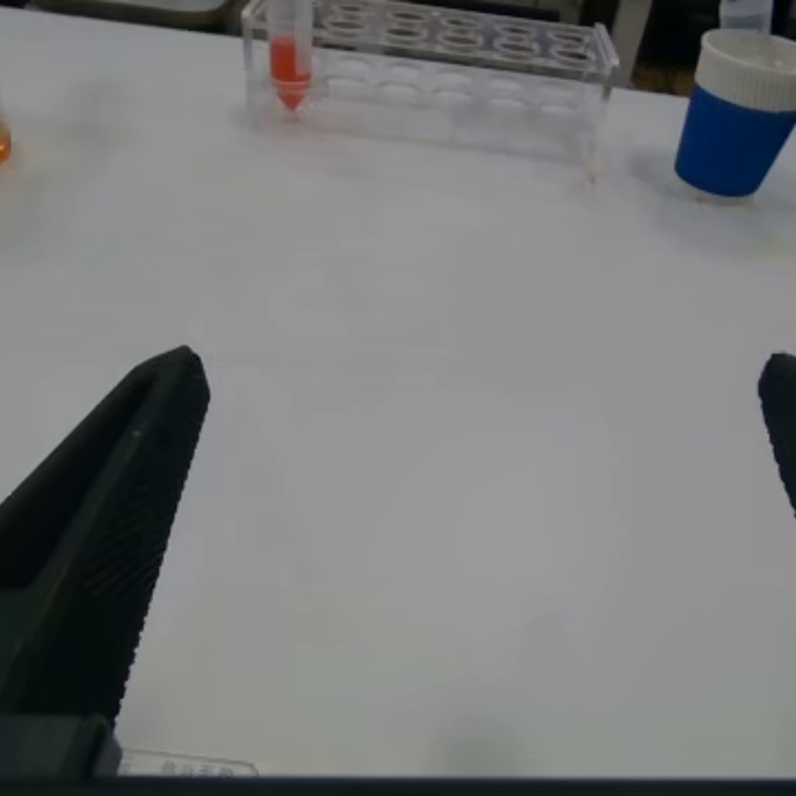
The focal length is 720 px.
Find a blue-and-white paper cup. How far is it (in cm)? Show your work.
Pixel: (761, 74)
Edge pixels: (690, 104), (792, 125)
Span in pixels = sqrt((792 - 690)^2 + (125 - 104)^2) = 104 px
Actual span ≈ 6.3 cm
Distance = focal length * actual span / span in pixels = 720 * 6.3 / 104 = 43.6 cm
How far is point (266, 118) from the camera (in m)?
0.511
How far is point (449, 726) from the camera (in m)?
0.220
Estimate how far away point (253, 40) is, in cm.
47.7
